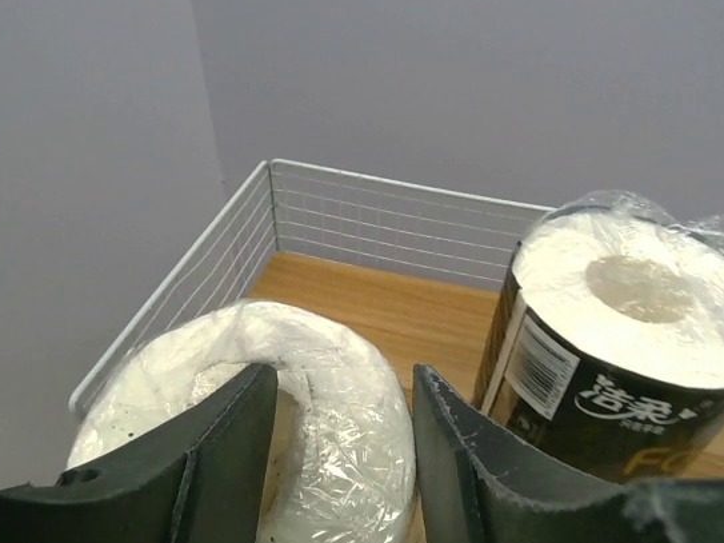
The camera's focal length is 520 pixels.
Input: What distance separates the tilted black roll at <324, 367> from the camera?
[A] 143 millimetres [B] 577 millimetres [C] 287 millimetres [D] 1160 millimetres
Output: A
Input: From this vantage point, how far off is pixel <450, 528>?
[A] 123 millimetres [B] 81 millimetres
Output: B
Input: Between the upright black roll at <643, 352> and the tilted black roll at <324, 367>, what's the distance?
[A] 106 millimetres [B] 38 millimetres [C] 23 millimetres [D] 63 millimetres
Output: A
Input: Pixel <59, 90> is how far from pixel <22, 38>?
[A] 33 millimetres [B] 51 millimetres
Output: A
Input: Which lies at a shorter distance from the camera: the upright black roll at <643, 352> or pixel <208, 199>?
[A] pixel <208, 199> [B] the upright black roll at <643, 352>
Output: B
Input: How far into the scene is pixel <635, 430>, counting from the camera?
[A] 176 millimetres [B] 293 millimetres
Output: A
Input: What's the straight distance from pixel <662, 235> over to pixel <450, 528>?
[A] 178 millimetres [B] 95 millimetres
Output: A
